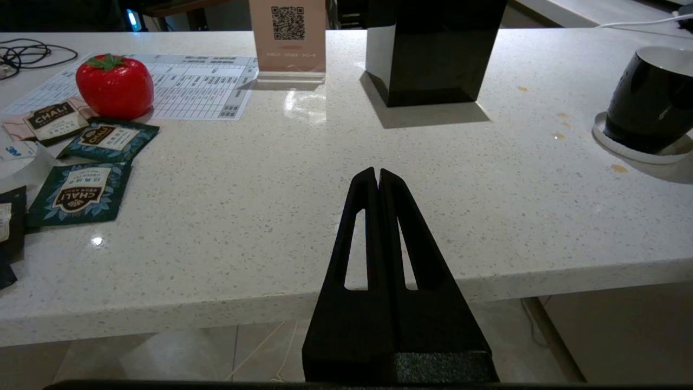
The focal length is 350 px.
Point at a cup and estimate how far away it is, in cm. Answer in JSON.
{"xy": [649, 103], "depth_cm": 37.5}
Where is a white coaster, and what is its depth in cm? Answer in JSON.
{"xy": [612, 143], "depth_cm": 42.2}
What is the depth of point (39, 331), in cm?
26.4
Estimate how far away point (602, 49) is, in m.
0.69
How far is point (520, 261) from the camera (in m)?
0.30
